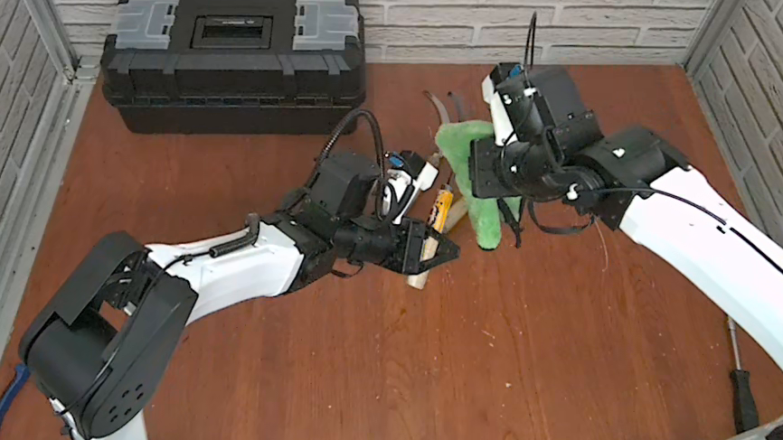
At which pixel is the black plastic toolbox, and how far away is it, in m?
(175, 60), 0.996 m
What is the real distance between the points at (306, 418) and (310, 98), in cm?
45.9
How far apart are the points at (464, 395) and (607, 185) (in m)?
0.446
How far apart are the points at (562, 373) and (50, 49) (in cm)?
101.5
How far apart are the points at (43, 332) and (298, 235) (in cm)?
26.6
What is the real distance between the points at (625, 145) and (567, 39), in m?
0.739
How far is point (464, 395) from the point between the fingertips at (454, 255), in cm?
18.7
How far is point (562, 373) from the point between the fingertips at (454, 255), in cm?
22.6
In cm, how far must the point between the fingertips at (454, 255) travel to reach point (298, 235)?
24.9
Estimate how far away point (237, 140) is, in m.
1.119
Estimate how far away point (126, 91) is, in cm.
101.9
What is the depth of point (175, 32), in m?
1.029
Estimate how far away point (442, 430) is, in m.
0.832
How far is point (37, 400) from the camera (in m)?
0.847
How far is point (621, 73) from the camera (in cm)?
124.5
